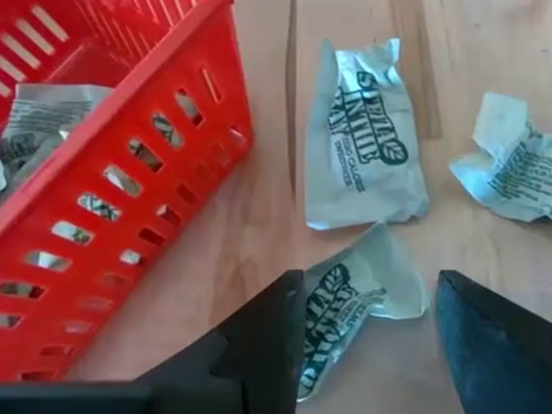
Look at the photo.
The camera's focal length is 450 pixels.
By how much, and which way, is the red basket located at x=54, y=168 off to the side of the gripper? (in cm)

5.6 cm to the left

